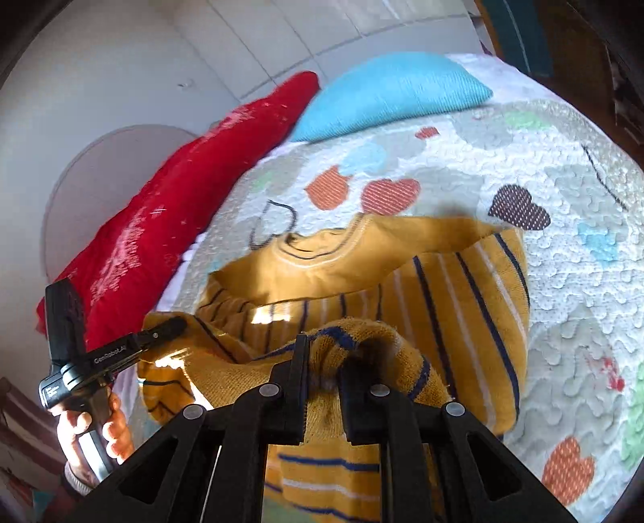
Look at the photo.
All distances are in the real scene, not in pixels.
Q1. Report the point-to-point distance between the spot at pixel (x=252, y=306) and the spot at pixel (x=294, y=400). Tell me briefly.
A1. I'd say 24.2 centimeters.

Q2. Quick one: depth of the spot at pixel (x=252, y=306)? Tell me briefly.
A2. Maybe 30.3 centimeters.

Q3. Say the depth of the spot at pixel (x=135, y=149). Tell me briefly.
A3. Somewhere near 106.4 centimeters.

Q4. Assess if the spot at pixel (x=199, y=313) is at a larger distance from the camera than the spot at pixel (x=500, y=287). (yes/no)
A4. yes

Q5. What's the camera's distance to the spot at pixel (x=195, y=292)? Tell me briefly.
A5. I'd estimate 42.5 centimeters.

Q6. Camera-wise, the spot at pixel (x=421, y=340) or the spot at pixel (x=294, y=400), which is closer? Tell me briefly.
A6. the spot at pixel (x=294, y=400)

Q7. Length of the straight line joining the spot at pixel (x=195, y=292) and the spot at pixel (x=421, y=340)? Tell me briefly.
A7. About 40.2 centimeters.

